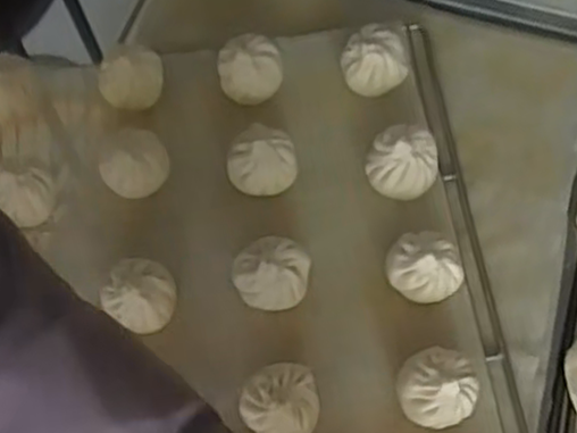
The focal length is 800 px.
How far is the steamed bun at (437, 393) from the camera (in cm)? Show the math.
Edges: (395, 387), (480, 387)
True size ≈ 5.8 cm
Size in the image = 480 − 395 = 85 px
Depth = focal length × true size / size in the image = 800 × 5.8 / 85 = 54.6 cm
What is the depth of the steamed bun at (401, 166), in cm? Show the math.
Edges: (401, 123), (401, 200)
True size ≈ 5.9 cm
Size in the image = 200 − 123 = 77 px
Depth = focal length × true size / size in the image = 800 × 5.9 / 77 = 61.3 cm
